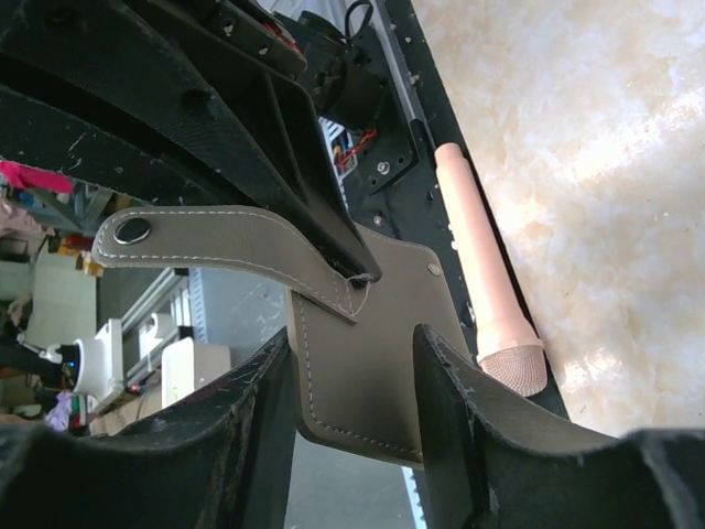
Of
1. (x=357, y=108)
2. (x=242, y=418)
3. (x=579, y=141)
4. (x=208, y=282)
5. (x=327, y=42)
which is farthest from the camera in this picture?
(x=208, y=282)

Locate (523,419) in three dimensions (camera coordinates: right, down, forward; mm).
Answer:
(28, 25, 76)

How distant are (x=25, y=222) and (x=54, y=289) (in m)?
1.715

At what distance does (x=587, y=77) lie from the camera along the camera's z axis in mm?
351

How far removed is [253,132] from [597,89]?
297 mm

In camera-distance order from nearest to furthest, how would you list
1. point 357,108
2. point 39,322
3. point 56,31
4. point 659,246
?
point 56,31
point 659,246
point 357,108
point 39,322

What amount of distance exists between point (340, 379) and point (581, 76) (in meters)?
0.335

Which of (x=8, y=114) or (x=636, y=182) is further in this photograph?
(x=636, y=182)

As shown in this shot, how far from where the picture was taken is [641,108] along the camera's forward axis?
1.049ft

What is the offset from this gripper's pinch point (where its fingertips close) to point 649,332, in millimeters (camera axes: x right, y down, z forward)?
(191, 23, 150)

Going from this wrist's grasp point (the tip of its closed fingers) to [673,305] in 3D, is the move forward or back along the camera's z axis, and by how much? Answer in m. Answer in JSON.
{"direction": "forward", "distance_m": 0.142}

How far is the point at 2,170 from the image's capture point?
235.9cm

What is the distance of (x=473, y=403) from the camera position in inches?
3.33

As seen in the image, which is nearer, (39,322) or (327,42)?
(327,42)

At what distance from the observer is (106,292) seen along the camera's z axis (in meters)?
3.961

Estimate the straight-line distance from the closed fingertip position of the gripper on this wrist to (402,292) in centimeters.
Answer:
3.4

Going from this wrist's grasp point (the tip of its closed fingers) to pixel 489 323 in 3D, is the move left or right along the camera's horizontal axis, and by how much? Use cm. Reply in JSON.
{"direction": "right", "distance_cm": 10.1}

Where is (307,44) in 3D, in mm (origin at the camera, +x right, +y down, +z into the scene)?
(-38, -191, 415)

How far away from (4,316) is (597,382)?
5862 millimetres

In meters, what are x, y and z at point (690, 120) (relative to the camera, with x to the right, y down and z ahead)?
(0.219, -0.093, 0.297)

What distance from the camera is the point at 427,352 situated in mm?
118

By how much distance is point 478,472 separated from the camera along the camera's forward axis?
0.062 meters

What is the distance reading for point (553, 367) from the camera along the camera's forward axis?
1.126 feet

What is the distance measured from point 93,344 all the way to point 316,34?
0.796m

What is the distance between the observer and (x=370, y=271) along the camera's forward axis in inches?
6.35

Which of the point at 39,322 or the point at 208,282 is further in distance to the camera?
the point at 39,322

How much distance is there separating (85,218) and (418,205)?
3.637m
